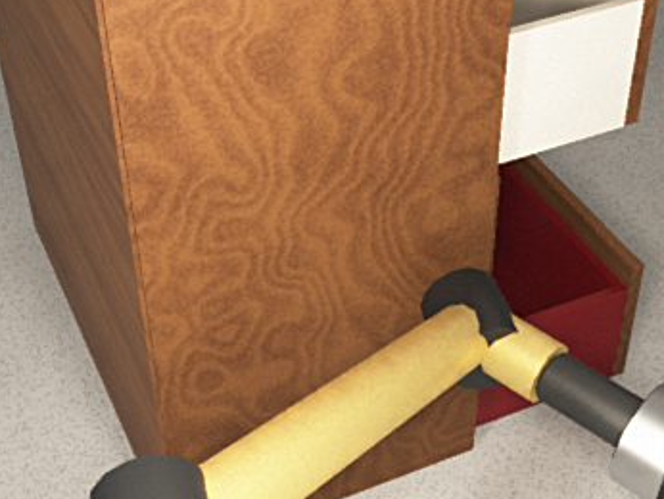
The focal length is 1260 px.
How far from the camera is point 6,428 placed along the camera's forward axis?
1.185m

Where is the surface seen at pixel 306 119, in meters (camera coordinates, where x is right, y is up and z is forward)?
(-0.017, 0.086, 0.841)

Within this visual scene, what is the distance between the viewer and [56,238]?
124.6 centimetres

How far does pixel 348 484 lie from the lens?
1.108 metres

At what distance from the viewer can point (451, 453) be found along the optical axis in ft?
3.766

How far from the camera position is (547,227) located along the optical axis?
122.7 cm

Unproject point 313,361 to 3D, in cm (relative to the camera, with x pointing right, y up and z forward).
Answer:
(-1.4, -8.8, 99.1)

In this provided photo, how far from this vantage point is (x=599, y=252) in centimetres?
116.6

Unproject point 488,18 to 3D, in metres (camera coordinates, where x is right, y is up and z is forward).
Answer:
(0.106, 0.157, 0.856)

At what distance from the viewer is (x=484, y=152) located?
3.059 feet

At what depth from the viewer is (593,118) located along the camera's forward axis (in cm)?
98.3

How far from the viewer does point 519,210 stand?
1.273 metres
